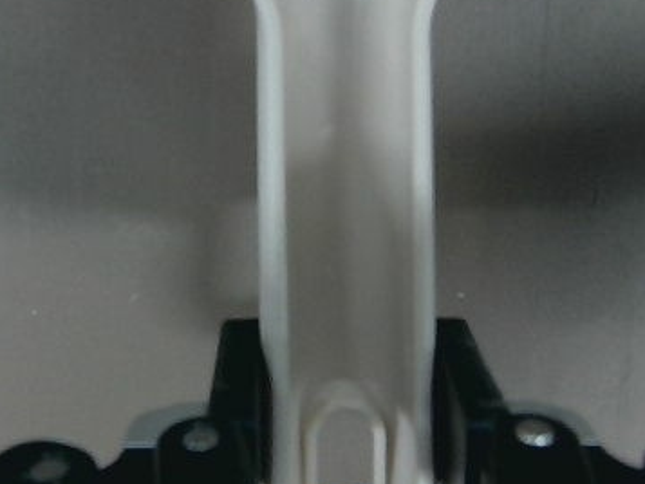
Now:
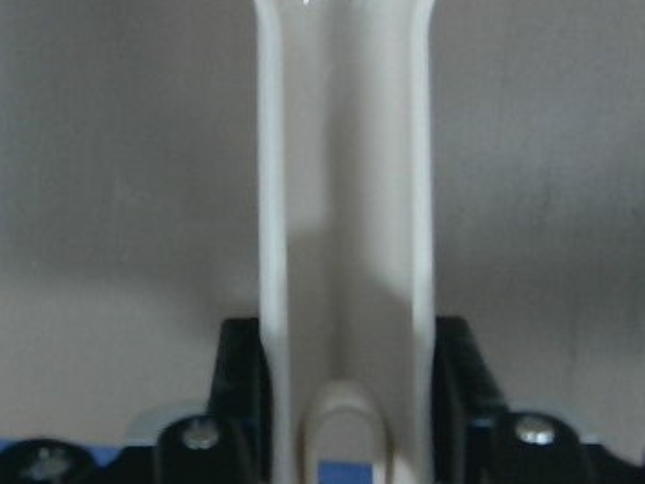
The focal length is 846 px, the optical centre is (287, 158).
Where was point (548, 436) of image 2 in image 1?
on the gripper
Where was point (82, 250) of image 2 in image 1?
[87, 288]
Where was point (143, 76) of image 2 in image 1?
[135, 96]
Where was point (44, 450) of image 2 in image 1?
on the gripper
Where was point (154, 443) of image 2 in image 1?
on the gripper
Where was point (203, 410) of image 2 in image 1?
on the gripper
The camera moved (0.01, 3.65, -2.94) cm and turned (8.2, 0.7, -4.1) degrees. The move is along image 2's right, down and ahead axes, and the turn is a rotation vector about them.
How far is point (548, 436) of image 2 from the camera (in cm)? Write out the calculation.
In image 1: it moves with the camera, so can't triangulate
Estimated depth ≈ 10.9 cm
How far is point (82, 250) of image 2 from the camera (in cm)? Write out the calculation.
In image 1: (87, 288)
Lens distortion: small
Without the rotation = (87, 288) rotated by (-8.2, -0.7, 4.1) degrees = (56, 400)
Shift in y = 400 − 250 = 150 px
Pixels from centre = 400 − 158 = 242 px
Depth = (focal length × move down − pixels from centre × move ahead) / shift = (846 × 3.65 − 242 × (-2.94)) / 150 = (3087.9 − (-711.48)) / 150 = 3799.38 / 150 = 25.3 cm
